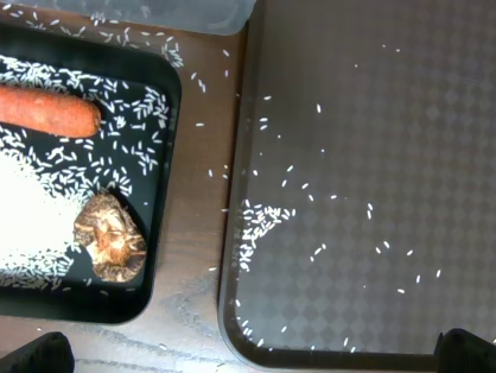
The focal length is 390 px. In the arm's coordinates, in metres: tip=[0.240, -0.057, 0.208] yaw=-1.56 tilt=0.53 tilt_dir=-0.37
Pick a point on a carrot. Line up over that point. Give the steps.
Carrot: pixel (53, 113)
Where the gripper would land: (196, 264)
Offset right in the image ≈ -0.100 m
Offset up in the image ≈ 0.105 m
Image right, in the arm's axes = (cos(yaw), sin(yaw)) = (cos(-1.56), sin(-1.56)) = (0.011, -1.000)
Image up, in the arm's axes = (-sin(yaw), cos(yaw)) = (1.000, 0.011)
Move = offset right · image right + offset up · image up = -0.100 · (0.011, -1.000) + 0.105 · (1.000, 0.011) = (0.104, 0.101) m
Goal = tip + move = (0.240, -0.057) + (0.104, 0.101) = (0.344, 0.044) m
Length of the move = √(0.104² + 0.101²) = 0.145 m
Lined up before the move (within 0.02 m)? 0.145 ≥ 0.02, so no
